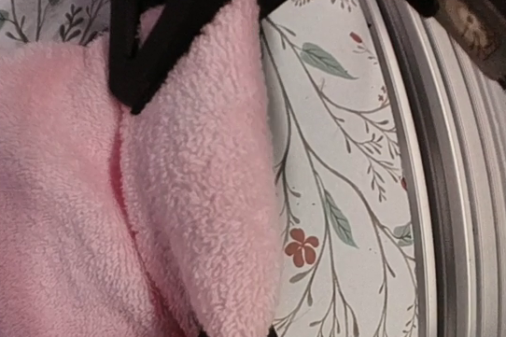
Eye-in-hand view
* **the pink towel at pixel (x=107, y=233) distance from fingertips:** 52 mm
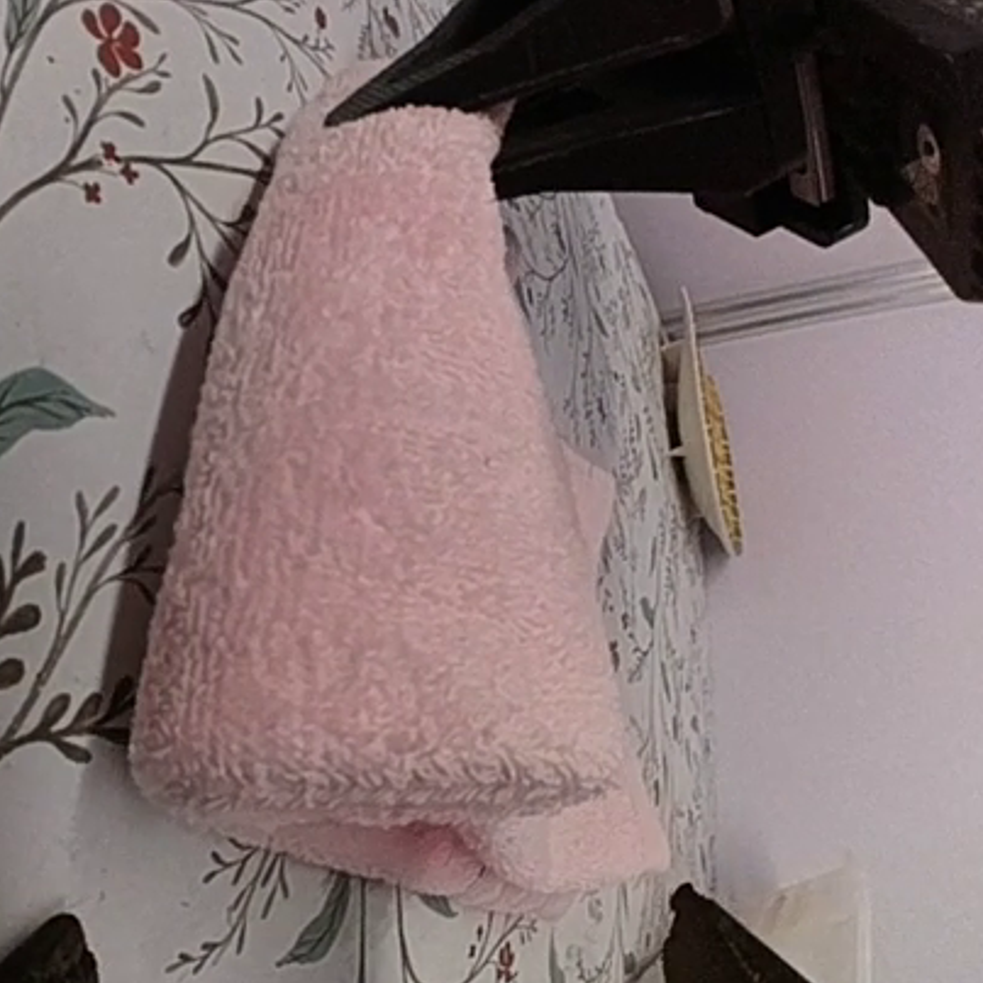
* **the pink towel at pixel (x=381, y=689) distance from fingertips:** 35 mm
